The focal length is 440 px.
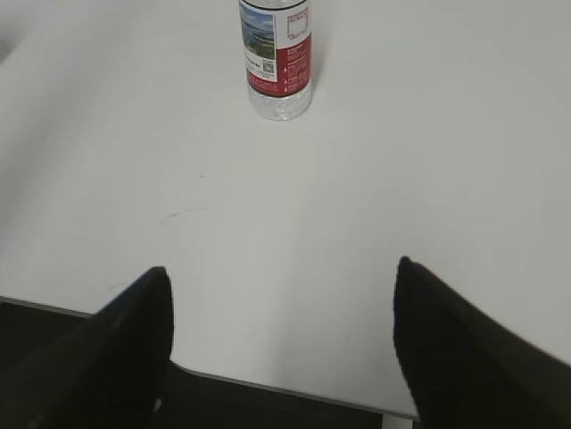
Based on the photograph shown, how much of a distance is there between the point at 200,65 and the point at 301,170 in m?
0.182

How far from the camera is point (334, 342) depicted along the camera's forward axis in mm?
322

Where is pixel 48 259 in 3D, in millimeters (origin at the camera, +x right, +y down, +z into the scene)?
(-195, 50, 360)

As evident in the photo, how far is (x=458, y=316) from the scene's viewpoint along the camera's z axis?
0.089 meters

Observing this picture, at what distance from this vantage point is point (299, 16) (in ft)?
1.149

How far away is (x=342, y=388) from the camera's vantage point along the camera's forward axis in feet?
1.001

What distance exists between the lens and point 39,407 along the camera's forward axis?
63mm

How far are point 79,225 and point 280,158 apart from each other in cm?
18.6

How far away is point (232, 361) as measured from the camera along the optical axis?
1.034 ft

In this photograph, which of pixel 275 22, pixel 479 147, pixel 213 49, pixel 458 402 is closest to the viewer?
pixel 458 402

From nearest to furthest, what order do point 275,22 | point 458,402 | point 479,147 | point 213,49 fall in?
point 458,402 < point 275,22 < point 479,147 < point 213,49

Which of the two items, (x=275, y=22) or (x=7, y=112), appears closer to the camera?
(x=275, y=22)

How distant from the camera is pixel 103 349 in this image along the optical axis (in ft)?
0.260

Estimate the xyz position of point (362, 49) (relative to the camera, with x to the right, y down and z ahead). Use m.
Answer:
(0.086, -0.170, 0.504)

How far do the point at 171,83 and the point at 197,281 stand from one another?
233mm

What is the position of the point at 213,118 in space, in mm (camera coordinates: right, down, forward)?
(-75, -81, 446)

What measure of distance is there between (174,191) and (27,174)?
0.455 ft

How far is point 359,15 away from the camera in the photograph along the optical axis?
0.539 m

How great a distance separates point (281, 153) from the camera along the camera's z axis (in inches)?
16.57

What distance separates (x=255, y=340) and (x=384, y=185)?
0.178m

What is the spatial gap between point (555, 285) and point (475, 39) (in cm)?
30.3

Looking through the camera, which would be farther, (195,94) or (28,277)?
(195,94)

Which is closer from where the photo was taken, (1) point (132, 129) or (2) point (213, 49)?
(1) point (132, 129)
